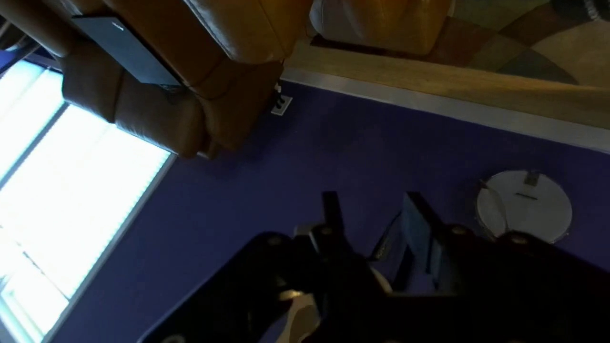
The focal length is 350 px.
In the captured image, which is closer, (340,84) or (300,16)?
(300,16)

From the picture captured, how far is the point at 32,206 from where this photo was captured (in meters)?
2.63

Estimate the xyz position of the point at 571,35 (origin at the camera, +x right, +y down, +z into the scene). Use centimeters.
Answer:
(86.5, -45.0, 114.1)

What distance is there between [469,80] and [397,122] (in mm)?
403

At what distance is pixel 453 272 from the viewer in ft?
0.34

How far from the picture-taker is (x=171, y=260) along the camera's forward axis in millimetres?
2070

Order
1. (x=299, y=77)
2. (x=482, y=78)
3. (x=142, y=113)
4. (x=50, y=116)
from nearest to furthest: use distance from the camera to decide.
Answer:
(x=482, y=78), (x=142, y=113), (x=299, y=77), (x=50, y=116)

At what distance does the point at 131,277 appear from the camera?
2126mm

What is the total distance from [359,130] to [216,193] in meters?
0.93

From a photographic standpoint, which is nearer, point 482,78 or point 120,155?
point 482,78

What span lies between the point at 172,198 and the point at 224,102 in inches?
34.50

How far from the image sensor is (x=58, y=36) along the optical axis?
1934mm

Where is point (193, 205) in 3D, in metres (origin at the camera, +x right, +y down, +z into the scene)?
(-0.692, 0.195, 2.144)

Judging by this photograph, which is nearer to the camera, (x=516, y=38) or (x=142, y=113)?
(x=516, y=38)

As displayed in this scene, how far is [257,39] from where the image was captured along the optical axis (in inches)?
14.88

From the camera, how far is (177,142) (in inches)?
68.07

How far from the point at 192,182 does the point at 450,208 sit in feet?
4.94

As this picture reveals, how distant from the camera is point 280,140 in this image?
2.07 meters

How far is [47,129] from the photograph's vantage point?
2865mm

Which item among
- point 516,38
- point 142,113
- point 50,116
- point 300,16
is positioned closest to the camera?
point 300,16

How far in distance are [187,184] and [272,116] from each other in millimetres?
695

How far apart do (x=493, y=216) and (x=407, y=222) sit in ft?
5.18

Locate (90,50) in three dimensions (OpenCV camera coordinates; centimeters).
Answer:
(-123.5, -70.6, 200.4)
